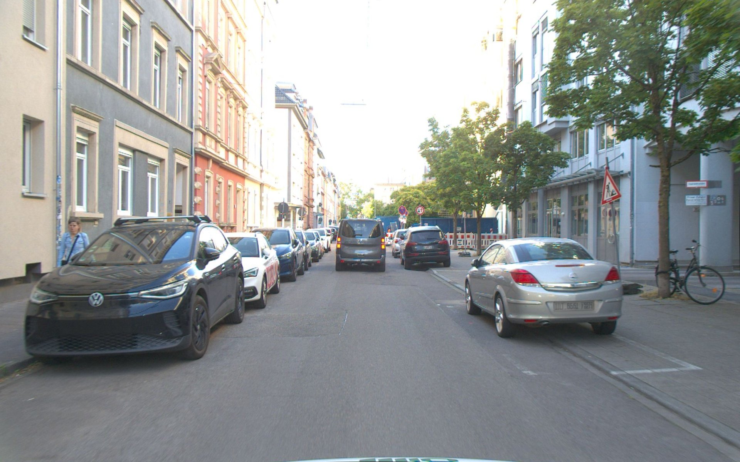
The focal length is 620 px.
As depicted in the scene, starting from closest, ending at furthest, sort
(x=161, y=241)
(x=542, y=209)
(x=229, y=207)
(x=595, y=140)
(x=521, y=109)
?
1. (x=161, y=241)
2. (x=595, y=140)
3. (x=229, y=207)
4. (x=542, y=209)
5. (x=521, y=109)

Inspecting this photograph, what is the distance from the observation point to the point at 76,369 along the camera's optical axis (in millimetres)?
7002

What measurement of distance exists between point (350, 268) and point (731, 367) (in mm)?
17967

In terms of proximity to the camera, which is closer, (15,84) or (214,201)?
(15,84)

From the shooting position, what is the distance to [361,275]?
2012cm

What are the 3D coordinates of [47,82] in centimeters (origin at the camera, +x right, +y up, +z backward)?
(-649, 274, -1230)

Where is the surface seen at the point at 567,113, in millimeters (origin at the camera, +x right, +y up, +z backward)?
(4319, 2440, -14029)

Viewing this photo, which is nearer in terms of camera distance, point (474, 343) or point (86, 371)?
point (86, 371)

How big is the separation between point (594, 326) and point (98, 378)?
7072mm

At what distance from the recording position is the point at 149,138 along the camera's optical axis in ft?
61.1

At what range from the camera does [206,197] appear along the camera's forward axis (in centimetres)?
2587

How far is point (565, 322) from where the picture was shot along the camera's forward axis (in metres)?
9.10

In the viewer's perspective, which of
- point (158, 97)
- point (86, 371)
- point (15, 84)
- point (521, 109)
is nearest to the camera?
point (86, 371)

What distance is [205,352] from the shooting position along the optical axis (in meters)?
7.43

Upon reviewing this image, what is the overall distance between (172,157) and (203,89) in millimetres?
4576

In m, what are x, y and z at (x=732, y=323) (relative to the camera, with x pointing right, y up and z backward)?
(5.46, -1.41, -9.54)

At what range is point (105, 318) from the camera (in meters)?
6.64

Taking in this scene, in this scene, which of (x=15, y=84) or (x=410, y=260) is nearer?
(x=15, y=84)

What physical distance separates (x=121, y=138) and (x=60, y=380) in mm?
11248

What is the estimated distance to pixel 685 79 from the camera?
42.8ft

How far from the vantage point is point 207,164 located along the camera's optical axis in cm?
2522

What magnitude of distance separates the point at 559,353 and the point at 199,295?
466cm

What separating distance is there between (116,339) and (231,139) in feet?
84.7
